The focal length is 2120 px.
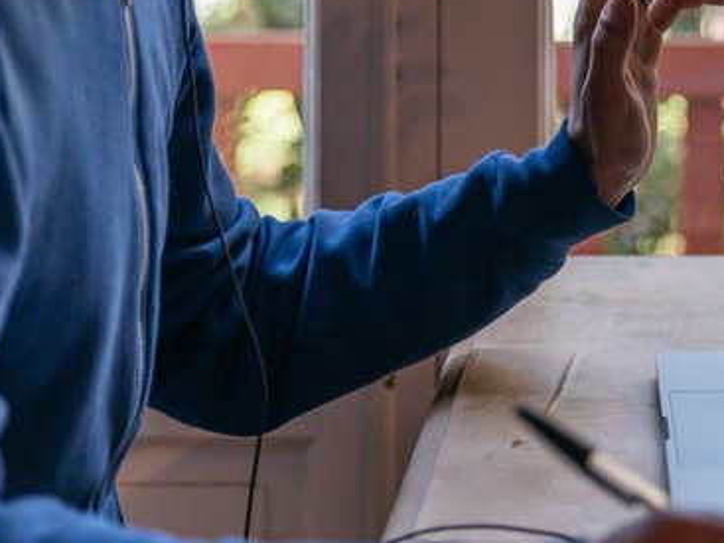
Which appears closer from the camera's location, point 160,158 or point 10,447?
point 10,447

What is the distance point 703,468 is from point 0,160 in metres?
0.42

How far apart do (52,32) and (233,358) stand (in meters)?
0.43

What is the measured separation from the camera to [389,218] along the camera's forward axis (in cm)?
142

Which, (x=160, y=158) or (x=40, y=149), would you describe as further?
(x=160, y=158)

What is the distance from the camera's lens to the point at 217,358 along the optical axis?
4.68ft

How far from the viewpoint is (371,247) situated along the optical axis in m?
1.42

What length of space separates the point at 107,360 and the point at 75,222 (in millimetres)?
81

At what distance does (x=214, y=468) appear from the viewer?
6.53 feet

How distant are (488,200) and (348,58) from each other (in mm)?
572

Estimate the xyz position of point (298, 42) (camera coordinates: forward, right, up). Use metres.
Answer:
(1.98, -0.06, 0.21)

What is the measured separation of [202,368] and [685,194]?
2.40 ft

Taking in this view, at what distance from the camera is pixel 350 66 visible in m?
1.94

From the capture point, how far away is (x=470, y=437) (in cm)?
122

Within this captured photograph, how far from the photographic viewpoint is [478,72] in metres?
1.93

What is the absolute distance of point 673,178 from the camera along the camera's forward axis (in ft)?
6.60

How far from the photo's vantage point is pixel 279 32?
1.99m

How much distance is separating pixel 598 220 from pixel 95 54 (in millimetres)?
411

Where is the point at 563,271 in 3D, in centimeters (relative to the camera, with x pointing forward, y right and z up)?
(173, 16, 0)

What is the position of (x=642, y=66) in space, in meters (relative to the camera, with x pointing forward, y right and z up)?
(1.42, 0.19, 0.14)
